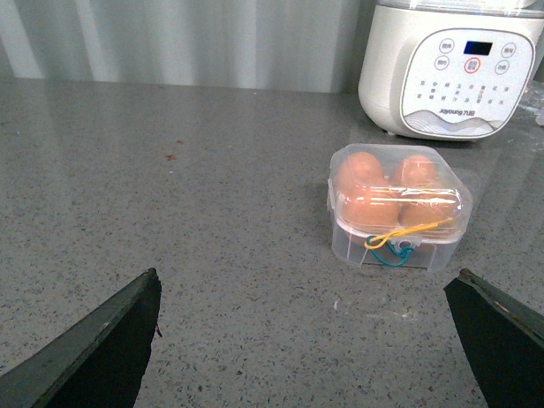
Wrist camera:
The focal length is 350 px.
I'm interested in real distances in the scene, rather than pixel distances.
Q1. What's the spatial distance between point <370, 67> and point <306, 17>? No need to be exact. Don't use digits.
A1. Twenty-one centimetres.

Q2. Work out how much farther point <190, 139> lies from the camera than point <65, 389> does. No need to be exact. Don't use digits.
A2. Forty-two centimetres.

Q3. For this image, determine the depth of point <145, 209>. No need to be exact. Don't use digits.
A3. Thirty-three centimetres.

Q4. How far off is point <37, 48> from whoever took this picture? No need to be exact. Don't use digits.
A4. Sixty-nine centimetres.

